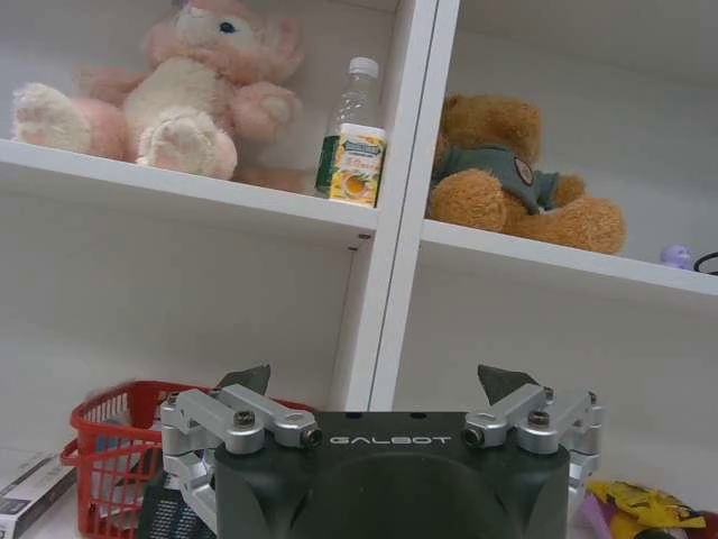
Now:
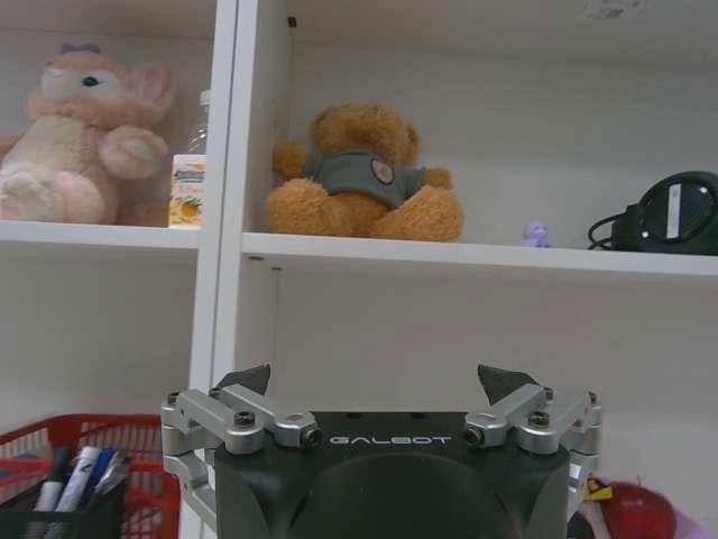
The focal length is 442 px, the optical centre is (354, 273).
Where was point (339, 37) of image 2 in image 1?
[474, 22]
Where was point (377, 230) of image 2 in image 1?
[524, 232]
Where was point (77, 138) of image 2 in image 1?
[209, 87]
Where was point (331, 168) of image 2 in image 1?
[473, 160]
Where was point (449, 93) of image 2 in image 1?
[572, 98]
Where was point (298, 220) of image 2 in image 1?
[478, 214]
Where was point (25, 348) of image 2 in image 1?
[102, 305]
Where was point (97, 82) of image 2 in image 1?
[233, 29]
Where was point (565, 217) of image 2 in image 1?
[667, 240]
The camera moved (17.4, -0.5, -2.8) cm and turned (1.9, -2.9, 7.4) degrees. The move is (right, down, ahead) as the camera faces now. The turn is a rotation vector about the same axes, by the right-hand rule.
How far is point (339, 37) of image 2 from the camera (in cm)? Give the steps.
Same point in image 1: (474, 22)
Lens distortion: small
Without the rotation = (474, 22) rotated by (-1.9, 2.9, -7.4) degrees = (463, 23)
Shift in x = 463 - 339 = 124 px
Pixels from centre = 463 - 354 = 109 px
Depth = (focal length * move right - pixels from centre * move ahead) / shift = (442 * 17.4 - 109 * (-2.8)) / 124 = (7690.8 - (-305.2)) / 124 = 7996 / 124 = 64.5 cm
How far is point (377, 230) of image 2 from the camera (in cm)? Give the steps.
Same point in image 1: (524, 232)
Lens distortion: small
Without the rotation = (524, 232) rotated by (-1.9, 2.9, -7.4) degrees = (544, 223)
Shift in x = 544 - 377 = 167 px
Pixels from centre = 544 - 354 = 190 px
Depth = (focal length * move right - pixels from centre * move ahead) / shift = (442 * 17.4 - 190 * (-2.8)) / 167 = (7690.8 - (-532)) / 167 = 8222.8 / 167 = 49.2 cm
